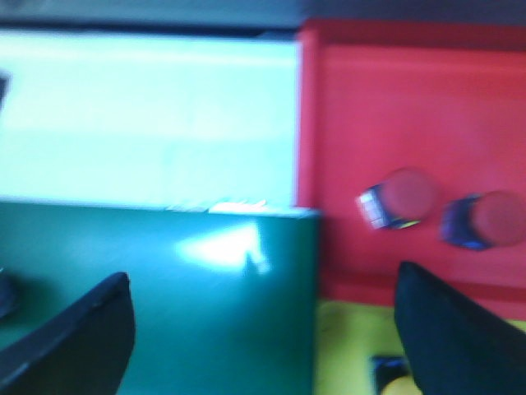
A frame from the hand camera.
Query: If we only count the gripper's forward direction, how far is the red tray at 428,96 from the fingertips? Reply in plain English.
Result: The red tray is 27.9 centimeters ahead.
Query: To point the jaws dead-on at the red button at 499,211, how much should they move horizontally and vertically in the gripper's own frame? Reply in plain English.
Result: The sideways and vertical offset from the gripper's axis to the red button at 499,211 is 15.8 centimeters right and 4.1 centimeters down.
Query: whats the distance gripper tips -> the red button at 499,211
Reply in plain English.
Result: 22.6 centimeters, roughly.
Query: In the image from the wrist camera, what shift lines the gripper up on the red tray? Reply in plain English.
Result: Needs 14.8 centimeters right and 1.9 centimeters up to point at the red tray.
